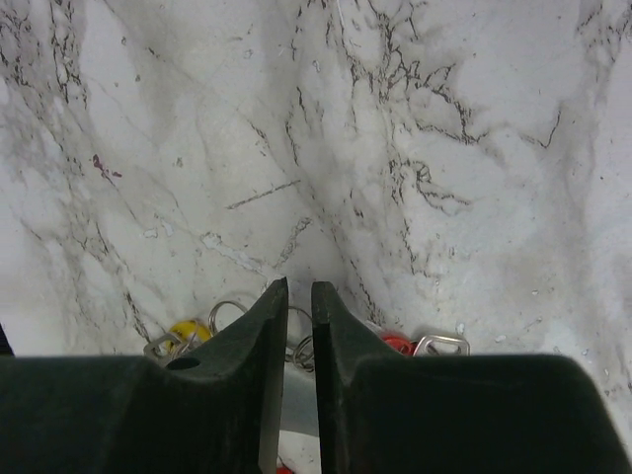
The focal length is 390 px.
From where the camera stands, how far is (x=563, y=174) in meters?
0.149

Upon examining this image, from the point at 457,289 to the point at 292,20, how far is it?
0.124 meters

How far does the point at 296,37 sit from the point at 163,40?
5.2 centimetres

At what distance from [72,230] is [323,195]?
0.363 ft

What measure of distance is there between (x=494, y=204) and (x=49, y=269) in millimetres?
193

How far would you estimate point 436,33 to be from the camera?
14.3cm

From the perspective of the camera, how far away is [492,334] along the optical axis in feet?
0.533

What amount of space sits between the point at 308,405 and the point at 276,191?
96 mm

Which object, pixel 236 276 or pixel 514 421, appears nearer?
pixel 514 421

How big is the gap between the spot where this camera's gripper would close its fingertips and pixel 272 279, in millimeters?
21

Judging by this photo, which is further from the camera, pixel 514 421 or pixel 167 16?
pixel 167 16

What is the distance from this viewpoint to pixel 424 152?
0.151 meters

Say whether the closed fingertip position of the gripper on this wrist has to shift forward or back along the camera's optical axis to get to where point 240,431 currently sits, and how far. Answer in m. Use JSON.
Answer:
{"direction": "back", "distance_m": 0.092}

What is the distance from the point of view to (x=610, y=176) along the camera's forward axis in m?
0.147

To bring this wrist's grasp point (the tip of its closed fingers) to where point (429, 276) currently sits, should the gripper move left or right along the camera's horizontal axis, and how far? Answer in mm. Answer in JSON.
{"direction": "right", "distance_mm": 53}

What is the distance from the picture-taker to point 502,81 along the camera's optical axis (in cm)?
14.4

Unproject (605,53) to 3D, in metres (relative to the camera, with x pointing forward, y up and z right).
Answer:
(0.140, 0.067, 0.105)

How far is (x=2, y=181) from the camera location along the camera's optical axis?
0.166 m

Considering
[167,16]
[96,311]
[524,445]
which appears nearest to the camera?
[524,445]

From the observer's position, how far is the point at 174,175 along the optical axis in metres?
0.160

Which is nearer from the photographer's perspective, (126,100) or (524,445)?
(524,445)

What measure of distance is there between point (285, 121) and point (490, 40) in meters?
0.081

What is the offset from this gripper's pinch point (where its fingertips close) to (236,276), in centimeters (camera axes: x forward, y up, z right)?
(1.7, 0.2, -2.8)

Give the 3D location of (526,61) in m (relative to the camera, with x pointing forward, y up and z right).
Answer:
(0.142, 0.065, 0.077)

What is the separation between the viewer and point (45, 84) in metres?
0.157

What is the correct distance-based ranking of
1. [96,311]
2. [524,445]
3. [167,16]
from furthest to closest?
[96,311]
[167,16]
[524,445]

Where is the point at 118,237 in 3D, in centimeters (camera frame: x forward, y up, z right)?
(16.7, 0.1, -8.6)
